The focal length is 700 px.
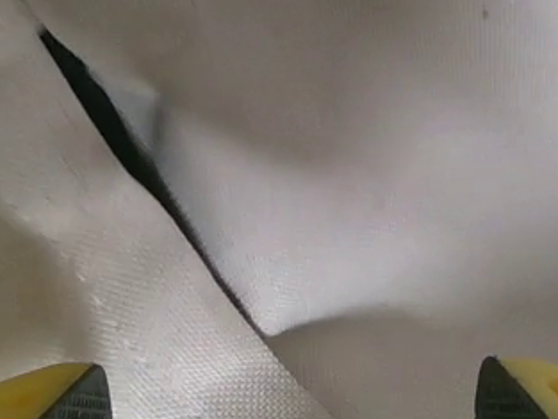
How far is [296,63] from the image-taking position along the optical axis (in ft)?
0.370

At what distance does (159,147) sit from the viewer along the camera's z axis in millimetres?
112

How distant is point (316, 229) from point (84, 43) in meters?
0.051

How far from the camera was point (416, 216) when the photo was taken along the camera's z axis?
0.133 m

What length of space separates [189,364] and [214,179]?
0.099 ft

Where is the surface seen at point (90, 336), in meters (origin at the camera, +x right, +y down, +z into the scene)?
(-0.029, 0.019, 0.109)

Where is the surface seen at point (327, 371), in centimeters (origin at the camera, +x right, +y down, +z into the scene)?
(0.9, 3.1, 13.7)

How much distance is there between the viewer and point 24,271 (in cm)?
10.4

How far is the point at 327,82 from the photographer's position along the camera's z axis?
11.6 centimetres

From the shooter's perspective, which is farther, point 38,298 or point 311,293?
point 311,293

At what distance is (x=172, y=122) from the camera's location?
110 mm

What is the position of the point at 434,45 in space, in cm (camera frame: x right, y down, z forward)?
(2.7, -2.9, 12.0)

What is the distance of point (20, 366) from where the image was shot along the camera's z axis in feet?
0.355

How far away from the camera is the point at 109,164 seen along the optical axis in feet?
0.352

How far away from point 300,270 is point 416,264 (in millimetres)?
26

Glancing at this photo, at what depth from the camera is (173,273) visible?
0.114 meters

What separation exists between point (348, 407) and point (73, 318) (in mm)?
60

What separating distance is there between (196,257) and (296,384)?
0.094 ft
